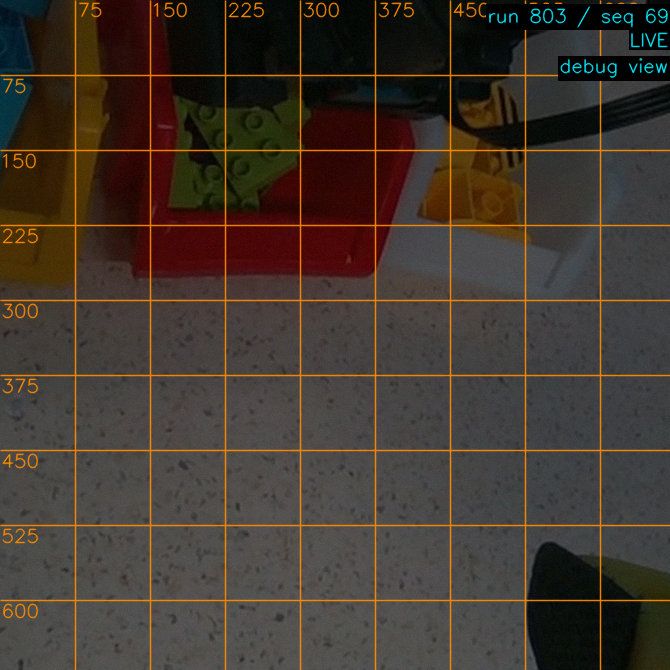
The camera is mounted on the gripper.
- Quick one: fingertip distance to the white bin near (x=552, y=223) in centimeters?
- 37 centimeters
